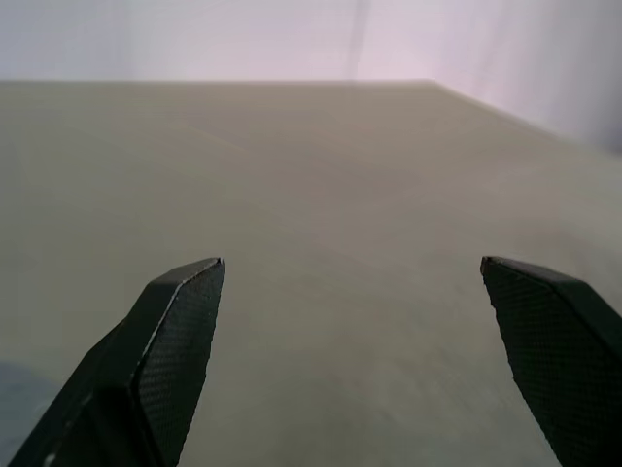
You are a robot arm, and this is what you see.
At what distance from the camera does the spot at (468, 102) appear?
A) 33.8 inches
B) 12.4 inches
C) 55.9 inches
D) 20.5 inches
Answer: A) 33.8 inches
Checking: how far is the spot at (352, 76) from my camera right now?
A) 9.6 inches
B) 17.7 inches
C) 5.2 inches
D) 32.6 inches
Answer: D) 32.6 inches
Judge whether the spot at (194, 391) lies more than 2 inches away from the camera.
A) Yes
B) No
Answer: A) Yes
How do the spot at (498, 27) and the spot at (533, 396) compare, which is closer to the camera?
A) the spot at (533, 396)
B) the spot at (498, 27)
Answer: A) the spot at (533, 396)
What's the distance from my viewpoint to the spot at (178, 429)?
A) 1.3 inches
B) 2.8 inches
Answer: B) 2.8 inches
How much is the distance from the spot at (498, 27) to the spot at (468, 102)?
A) 4.2 inches
B) 7.7 inches
C) 1.2 inches
D) 2.3 inches
Answer: B) 7.7 inches
